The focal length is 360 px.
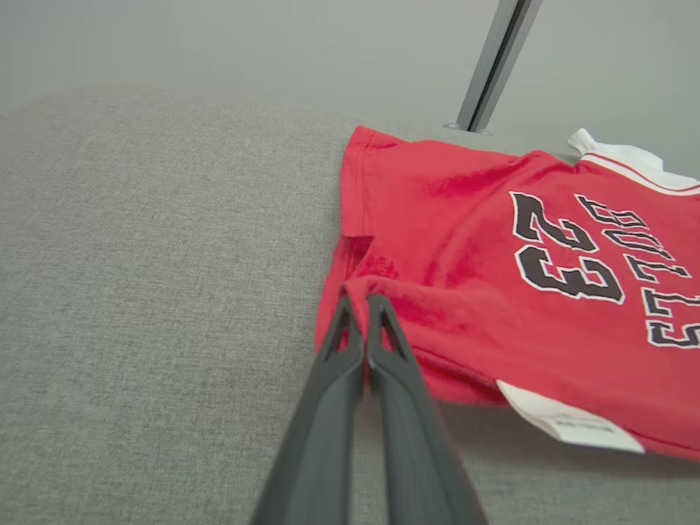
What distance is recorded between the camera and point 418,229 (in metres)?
0.249

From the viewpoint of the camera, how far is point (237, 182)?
27.8 cm

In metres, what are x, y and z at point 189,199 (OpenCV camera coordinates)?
(-0.113, -0.044, 0.259)

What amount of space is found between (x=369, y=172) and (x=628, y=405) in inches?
8.95

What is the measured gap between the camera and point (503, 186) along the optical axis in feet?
0.961

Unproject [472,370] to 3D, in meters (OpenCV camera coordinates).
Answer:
(0.054, 0.048, 0.151)

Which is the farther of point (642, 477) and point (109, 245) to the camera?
point (109, 245)

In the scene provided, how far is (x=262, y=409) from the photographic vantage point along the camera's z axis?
0.167 m

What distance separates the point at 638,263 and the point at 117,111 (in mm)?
481

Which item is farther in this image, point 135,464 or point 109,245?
point 109,245

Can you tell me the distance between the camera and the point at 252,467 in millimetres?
152

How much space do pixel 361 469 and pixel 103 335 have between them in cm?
14.5

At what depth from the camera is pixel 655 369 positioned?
0.650ft

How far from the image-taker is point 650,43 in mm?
600

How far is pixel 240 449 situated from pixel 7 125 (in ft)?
1.197

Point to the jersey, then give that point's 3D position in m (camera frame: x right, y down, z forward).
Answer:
(460, 233), at (0.078, -0.020, 0.244)

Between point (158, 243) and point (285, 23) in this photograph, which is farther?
point (285, 23)

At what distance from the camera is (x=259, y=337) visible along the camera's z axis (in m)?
0.191
